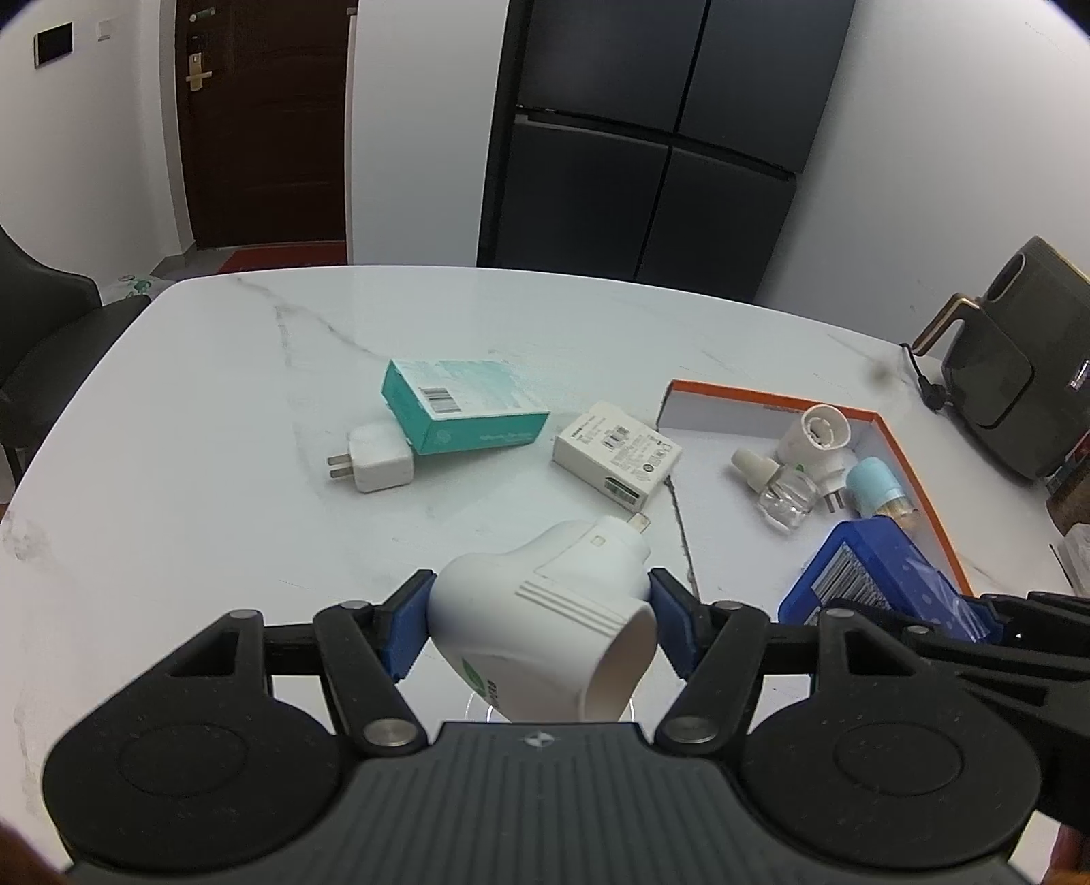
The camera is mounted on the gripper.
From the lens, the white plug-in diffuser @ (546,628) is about 4.2 in away.
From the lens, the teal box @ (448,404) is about 12.4 in away.
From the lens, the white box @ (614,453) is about 13.7 in away.
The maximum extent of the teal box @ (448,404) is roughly 4.3 in.
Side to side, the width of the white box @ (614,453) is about 2.9 in.
